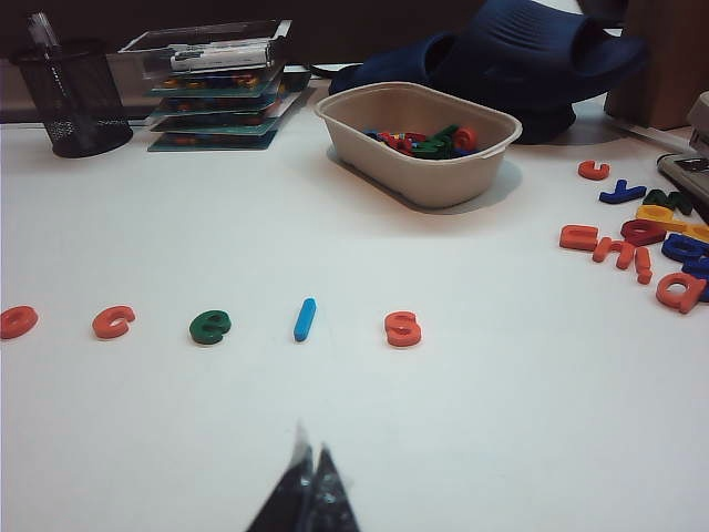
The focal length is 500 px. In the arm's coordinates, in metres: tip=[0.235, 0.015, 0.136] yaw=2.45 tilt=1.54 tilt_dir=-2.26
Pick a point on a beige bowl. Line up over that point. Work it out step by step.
Beige bowl: at (421, 145)
Spot straight below the gripper: below the picture
Offset right in the picture ~ 0.048 m
Offset up in the picture ~ 0.371 m
Picture right, in the arm's axes = (cos(yaw), sin(yaw)) = (cos(2.45), sin(2.45)) = (-0.770, 0.638)
Picture up, in the arm's axes = (-sin(yaw), cos(yaw)) = (-0.638, -0.770)
Move = offset right * picture right + offset up * picture up = 0.048 * (-0.770, 0.638) + 0.371 * (-0.638, -0.770) = (-0.274, -0.255) m
Target = tip + move = (0.235, 0.015) + (-0.274, -0.255) = (-0.039, -0.240) m
Distance to move = sqrt((-0.274)**2 + (-0.255)**2) = 0.374 m
Lined up to begin with (within 0.02 m)? 0.374 >= 0.02, so no
